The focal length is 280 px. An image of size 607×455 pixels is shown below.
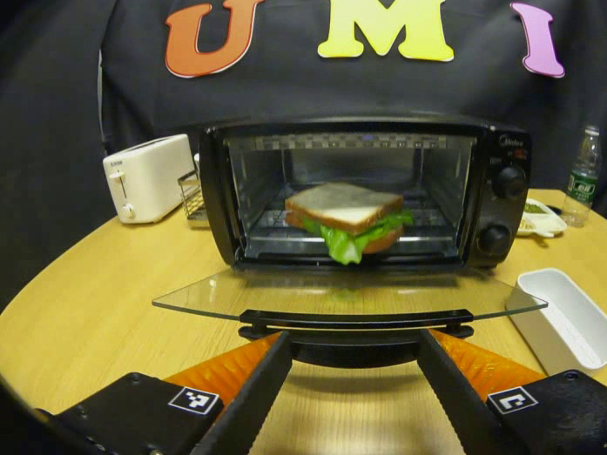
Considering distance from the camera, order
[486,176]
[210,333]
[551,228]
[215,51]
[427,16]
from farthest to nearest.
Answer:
1. [215,51]
2. [427,16]
3. [551,228]
4. [210,333]
5. [486,176]

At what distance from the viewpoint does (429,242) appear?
0.268 metres

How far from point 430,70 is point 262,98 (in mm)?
386

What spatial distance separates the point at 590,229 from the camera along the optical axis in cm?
29.2

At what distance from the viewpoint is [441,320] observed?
5.35 inches

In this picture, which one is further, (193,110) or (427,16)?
(193,110)

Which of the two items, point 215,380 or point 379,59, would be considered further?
point 379,59

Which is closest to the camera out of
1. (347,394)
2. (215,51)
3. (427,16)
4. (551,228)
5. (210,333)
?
(347,394)

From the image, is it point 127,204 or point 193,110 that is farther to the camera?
point 193,110

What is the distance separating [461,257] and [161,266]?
37.5 centimetres

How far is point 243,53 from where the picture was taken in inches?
20.57

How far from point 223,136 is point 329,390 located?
0.253 meters

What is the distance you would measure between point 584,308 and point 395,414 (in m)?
0.192

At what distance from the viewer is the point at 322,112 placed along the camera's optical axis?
55.8 cm

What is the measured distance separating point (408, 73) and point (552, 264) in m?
0.516

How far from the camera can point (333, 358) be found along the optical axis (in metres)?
0.132

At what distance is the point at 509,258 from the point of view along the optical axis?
279 millimetres

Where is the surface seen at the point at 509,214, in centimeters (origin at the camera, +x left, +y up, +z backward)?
(-19.6, 1.3, -21.4)

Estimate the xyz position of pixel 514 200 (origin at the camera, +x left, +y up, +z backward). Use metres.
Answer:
(-0.194, 0.028, -0.203)

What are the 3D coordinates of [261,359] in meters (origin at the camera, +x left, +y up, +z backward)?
(0.022, -0.068, -0.113)

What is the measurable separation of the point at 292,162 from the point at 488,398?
428 millimetres

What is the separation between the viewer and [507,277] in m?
0.249

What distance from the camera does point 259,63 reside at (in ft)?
1.739
